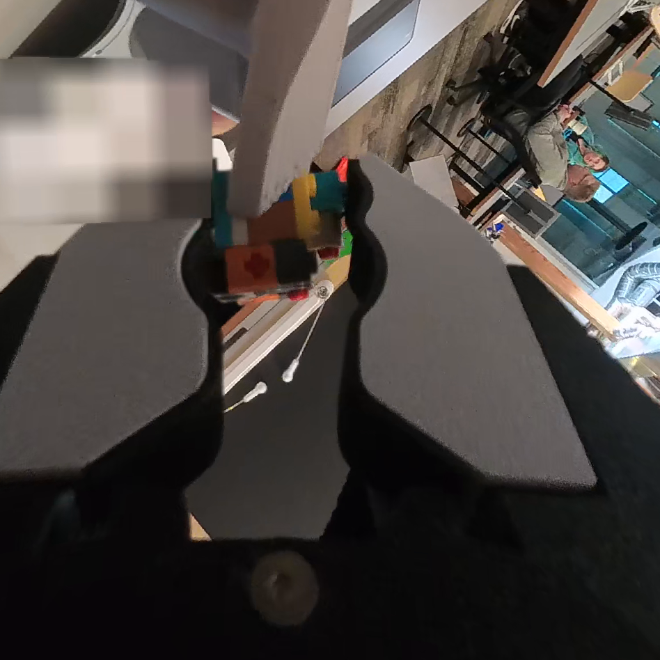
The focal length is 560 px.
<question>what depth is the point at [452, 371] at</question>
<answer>81 mm.</answer>
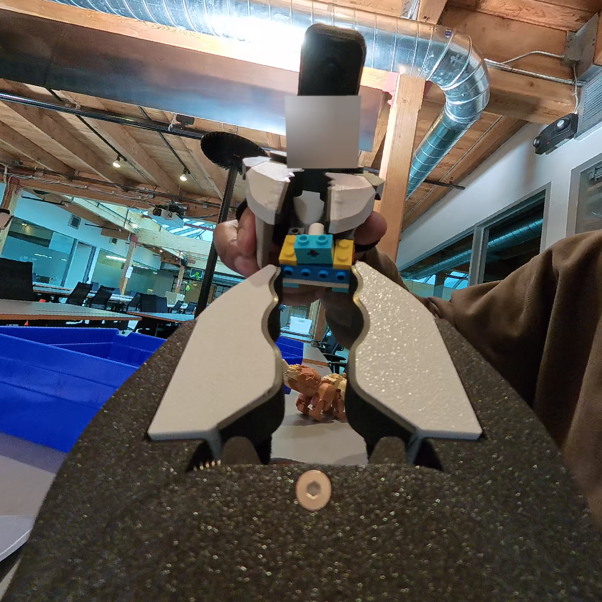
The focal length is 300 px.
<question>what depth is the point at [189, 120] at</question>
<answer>3640 mm.</answer>
